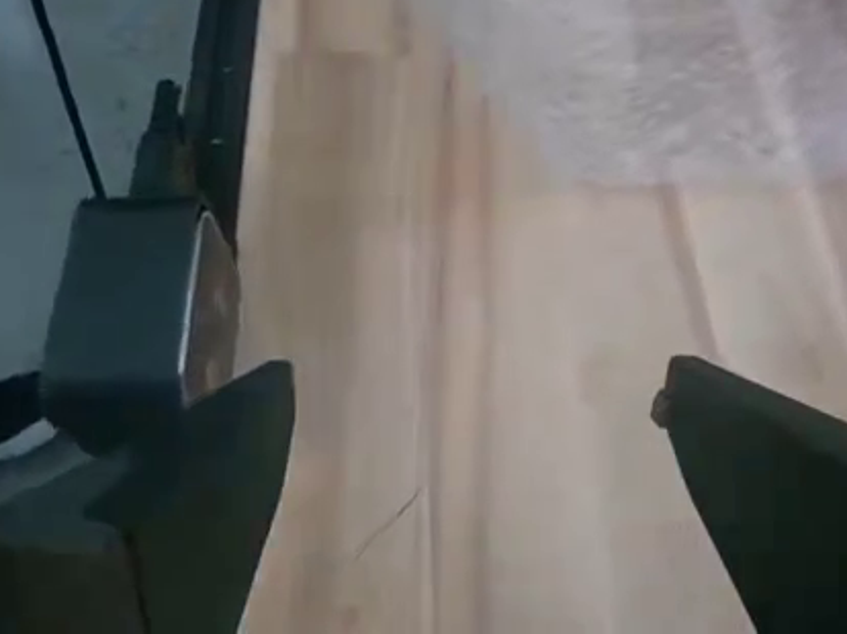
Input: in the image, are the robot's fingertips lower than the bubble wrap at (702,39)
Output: yes
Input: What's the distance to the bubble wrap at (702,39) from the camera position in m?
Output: 0.254
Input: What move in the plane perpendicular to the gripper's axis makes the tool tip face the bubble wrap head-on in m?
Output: right: 0.102, up: 0.049
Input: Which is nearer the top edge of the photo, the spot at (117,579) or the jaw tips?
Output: the jaw tips
